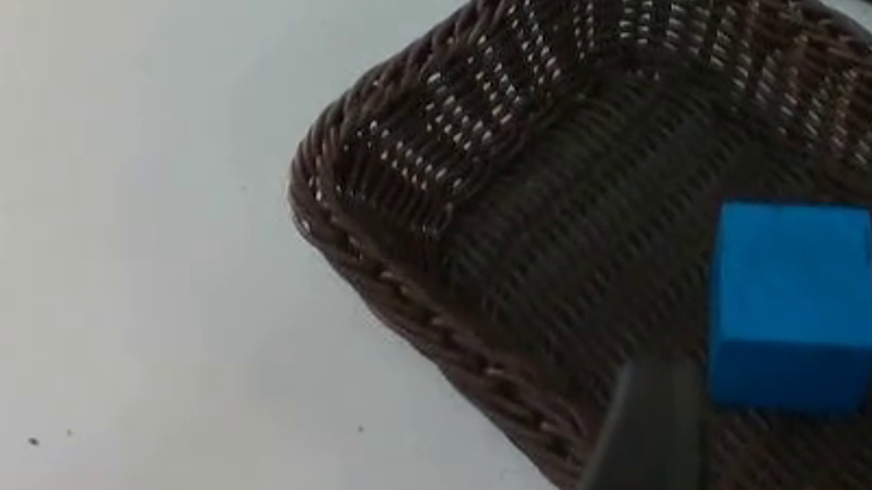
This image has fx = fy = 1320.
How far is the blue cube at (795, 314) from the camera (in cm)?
43.8
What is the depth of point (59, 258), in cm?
49.0
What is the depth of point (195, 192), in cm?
50.7
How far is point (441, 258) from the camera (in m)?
0.475
